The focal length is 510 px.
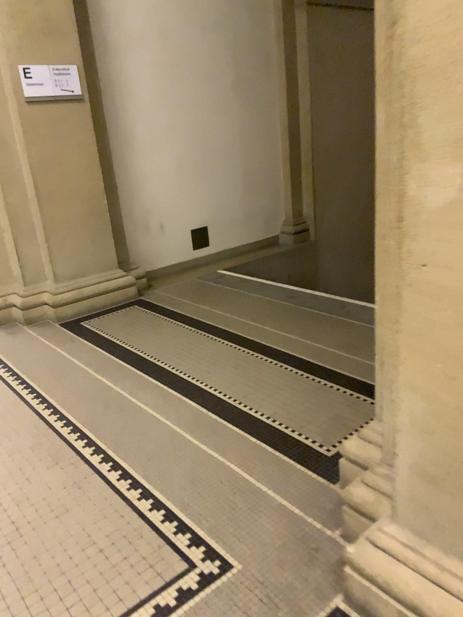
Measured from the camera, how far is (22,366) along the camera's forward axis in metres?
3.19

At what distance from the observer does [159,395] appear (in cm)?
266

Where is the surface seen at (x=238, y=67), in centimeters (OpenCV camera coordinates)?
(8, -228, 496)

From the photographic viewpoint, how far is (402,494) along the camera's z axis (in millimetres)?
1270

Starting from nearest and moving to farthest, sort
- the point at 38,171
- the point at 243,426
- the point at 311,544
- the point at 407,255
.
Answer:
the point at 407,255 < the point at 311,544 < the point at 243,426 < the point at 38,171

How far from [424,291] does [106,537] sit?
4.43 ft

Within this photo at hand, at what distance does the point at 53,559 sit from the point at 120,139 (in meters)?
3.49

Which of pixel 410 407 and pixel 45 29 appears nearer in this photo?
pixel 410 407

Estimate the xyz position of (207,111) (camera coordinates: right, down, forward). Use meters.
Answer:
(-0.22, -1.82, 4.85)

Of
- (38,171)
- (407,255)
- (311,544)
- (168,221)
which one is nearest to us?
(407,255)

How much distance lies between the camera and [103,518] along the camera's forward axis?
1.83 metres

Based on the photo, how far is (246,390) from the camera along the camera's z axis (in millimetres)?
2609

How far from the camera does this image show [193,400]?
258 cm

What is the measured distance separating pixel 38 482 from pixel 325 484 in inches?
44.9

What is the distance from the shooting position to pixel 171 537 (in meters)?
1.70

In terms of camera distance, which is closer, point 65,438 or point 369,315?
point 65,438

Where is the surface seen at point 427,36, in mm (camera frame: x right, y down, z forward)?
(358, -485, 929)

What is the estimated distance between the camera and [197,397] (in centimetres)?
260

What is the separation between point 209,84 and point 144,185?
120 cm

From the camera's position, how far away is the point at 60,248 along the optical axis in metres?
3.90

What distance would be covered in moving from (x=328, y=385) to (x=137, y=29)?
134 inches

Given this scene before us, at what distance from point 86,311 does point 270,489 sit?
2547mm

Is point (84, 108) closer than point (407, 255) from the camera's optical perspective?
No
